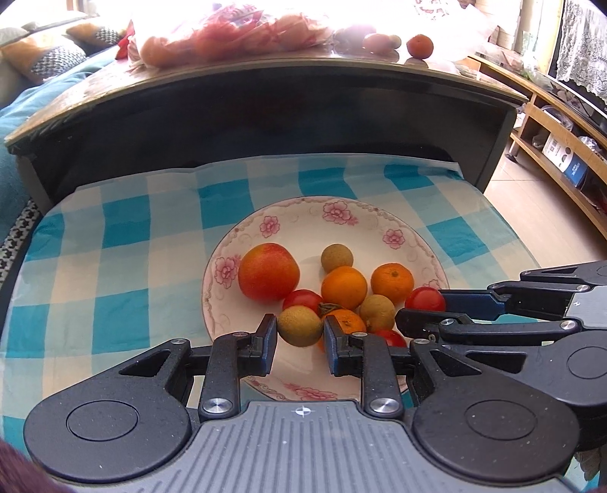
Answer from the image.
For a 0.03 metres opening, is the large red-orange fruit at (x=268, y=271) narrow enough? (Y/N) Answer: N
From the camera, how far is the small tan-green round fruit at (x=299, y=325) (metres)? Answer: 0.144 metres
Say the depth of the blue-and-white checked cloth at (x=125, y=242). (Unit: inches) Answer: 9.7 inches
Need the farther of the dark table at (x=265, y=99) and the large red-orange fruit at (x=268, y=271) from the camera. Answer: The dark table
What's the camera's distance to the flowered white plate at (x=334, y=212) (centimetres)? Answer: 25.6 centimetres
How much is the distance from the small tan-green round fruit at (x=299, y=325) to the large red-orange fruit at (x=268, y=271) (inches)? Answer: 2.2 inches
